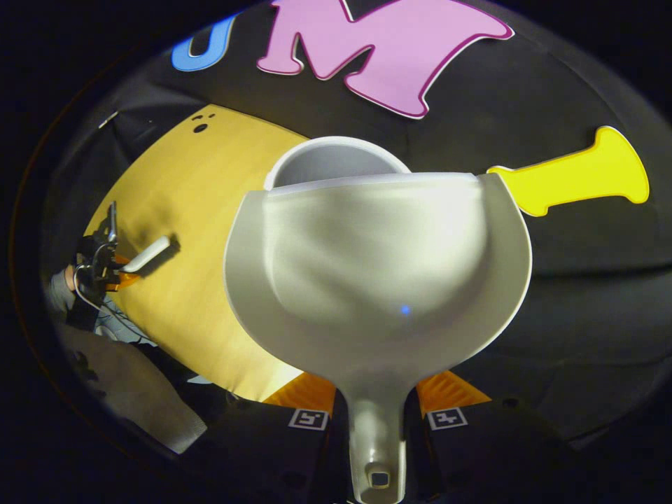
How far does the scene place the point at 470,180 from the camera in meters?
0.148

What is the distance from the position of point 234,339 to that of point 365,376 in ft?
1.543

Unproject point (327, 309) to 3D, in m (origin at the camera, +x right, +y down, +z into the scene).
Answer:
(-0.007, 0.048, 0.162)

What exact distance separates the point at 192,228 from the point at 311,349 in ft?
1.801

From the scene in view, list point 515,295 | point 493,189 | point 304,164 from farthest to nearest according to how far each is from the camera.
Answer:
point 304,164 > point 493,189 > point 515,295

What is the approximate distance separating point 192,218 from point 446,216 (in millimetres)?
604

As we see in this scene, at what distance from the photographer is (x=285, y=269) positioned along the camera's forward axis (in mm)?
177

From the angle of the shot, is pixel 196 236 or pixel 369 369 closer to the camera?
pixel 369 369

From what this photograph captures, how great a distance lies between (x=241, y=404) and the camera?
0.226ft

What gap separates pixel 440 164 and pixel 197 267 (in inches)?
24.16

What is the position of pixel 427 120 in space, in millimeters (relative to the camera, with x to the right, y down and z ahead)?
(141, -257, 294)

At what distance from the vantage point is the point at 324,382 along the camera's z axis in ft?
0.342

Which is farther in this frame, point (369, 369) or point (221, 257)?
point (221, 257)

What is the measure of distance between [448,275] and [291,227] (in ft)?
0.430

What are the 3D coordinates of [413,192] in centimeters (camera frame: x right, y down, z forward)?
(5.8, -5.3, 16.0)

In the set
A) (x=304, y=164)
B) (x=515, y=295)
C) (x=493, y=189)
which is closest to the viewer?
(x=515, y=295)

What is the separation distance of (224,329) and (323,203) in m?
0.460

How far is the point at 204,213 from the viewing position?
1.722 ft

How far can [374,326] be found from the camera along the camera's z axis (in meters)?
0.150

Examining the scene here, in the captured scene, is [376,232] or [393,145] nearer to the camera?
[376,232]

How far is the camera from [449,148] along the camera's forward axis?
32.6 centimetres

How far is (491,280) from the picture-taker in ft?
0.413

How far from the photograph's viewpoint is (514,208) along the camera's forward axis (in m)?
0.118
